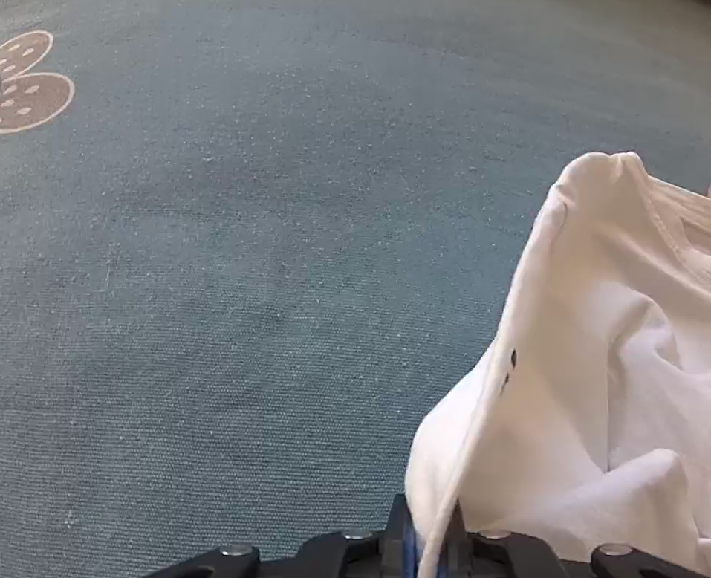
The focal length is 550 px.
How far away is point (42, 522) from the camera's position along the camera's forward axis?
0.538 ft

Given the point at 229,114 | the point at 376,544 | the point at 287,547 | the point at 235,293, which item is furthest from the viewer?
the point at 229,114

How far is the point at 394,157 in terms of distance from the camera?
0.919ft

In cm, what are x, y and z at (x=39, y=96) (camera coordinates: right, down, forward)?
(-19.2, -12.2, 28.3)

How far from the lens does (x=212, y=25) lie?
334mm

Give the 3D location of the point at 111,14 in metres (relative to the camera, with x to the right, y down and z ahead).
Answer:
(-0.179, -0.202, 0.337)

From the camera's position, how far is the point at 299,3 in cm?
36.1

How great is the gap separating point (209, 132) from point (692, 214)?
0.249 m

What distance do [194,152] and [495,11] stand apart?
28.1cm

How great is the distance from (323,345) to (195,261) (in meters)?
0.067

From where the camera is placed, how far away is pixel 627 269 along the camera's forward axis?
0.747ft

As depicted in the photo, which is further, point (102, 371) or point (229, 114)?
point (229, 114)

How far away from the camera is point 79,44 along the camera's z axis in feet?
1.029

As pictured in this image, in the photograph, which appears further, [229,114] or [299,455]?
[229,114]

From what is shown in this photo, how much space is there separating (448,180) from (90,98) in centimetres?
21.0

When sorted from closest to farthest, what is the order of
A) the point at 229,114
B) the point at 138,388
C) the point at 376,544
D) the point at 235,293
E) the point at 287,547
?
the point at 376,544, the point at 287,547, the point at 138,388, the point at 235,293, the point at 229,114

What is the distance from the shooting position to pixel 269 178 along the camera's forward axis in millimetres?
262

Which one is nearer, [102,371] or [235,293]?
[102,371]

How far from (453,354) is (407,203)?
0.081 m

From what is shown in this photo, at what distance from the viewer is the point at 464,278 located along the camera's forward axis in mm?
242

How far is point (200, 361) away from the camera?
0.674 feet

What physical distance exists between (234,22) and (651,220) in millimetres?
284

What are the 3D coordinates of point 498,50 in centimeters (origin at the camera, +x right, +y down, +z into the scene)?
(9.5, -17.4, 36.3)
